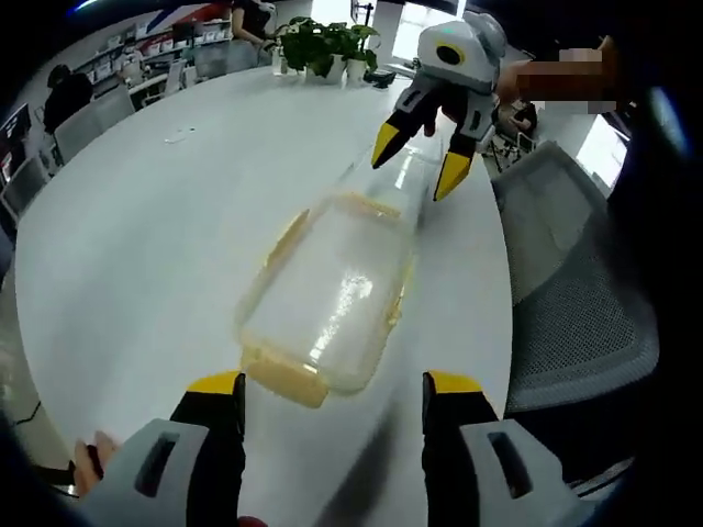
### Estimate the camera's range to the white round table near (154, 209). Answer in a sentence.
The white round table near (154, 209) lies at roughly 20.8 centimetres from the camera.

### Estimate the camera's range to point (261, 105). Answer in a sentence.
Point (261, 105) lies at roughly 43.0 centimetres from the camera.

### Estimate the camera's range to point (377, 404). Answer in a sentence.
Point (377, 404) lies at roughly 14.0 centimetres from the camera.

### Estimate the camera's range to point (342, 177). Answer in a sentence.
Point (342, 177) lies at roughly 28.1 centimetres from the camera.

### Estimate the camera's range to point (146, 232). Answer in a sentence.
Point (146, 232) lies at roughly 18.8 centimetres from the camera.

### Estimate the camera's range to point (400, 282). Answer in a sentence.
Point (400, 282) lies at roughly 20.2 centimetres from the camera.

